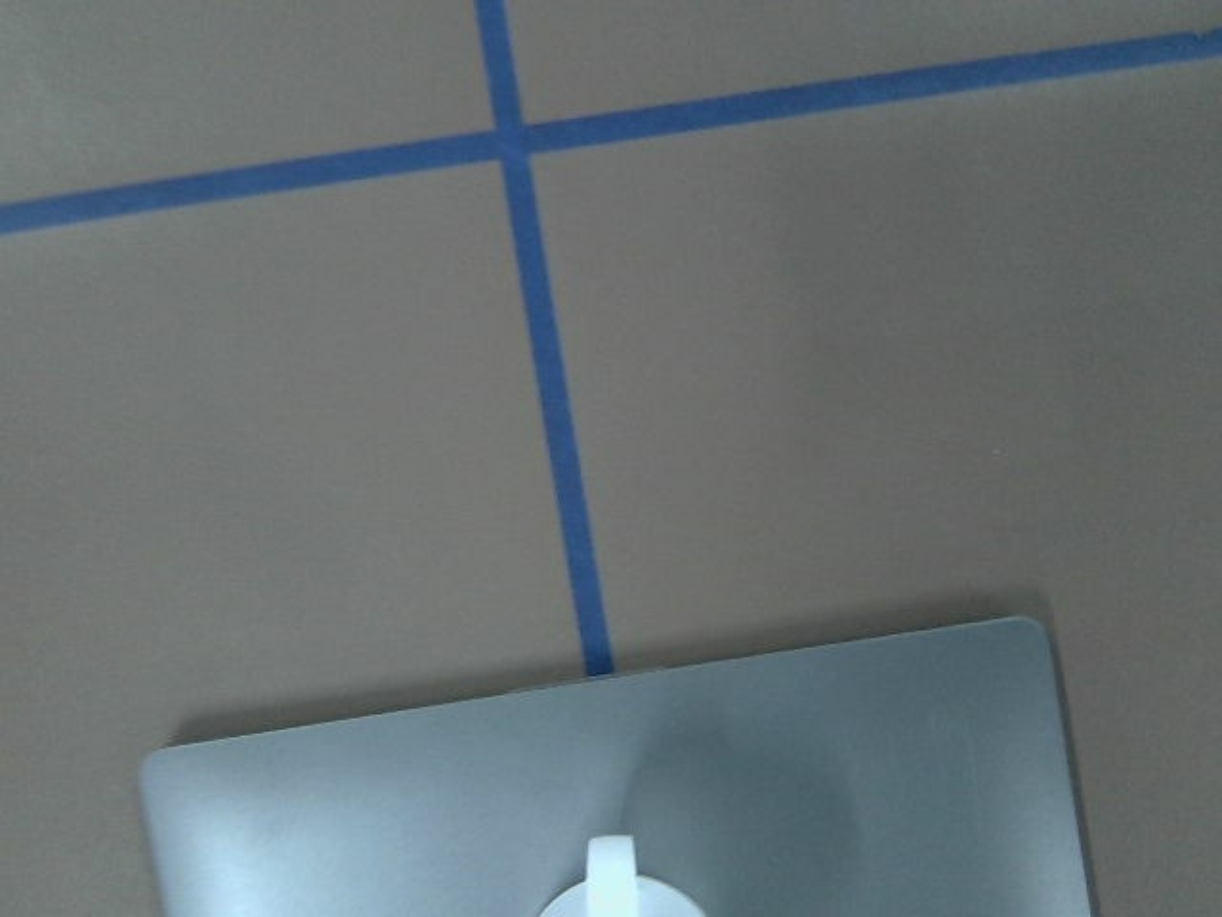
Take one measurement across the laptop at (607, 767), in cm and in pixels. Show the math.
Actual size ≈ 33.5 cm
Opposite edges: (146, 767), (1070, 767)
Size in the image = 1070 − 146 = 924 px
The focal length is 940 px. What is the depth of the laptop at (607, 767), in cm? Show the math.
Distance from the camera = focal length × actual size / size in the image = 940 × 33.5 / 924 = 34.1 cm
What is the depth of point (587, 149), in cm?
33.4
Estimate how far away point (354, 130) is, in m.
0.336
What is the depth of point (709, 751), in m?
0.334
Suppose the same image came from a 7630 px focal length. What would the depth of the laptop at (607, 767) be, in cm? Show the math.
Distance from the camera = focal length × actual size / size in the image = 7630 × 33.5 / 924 = 276.6 cm
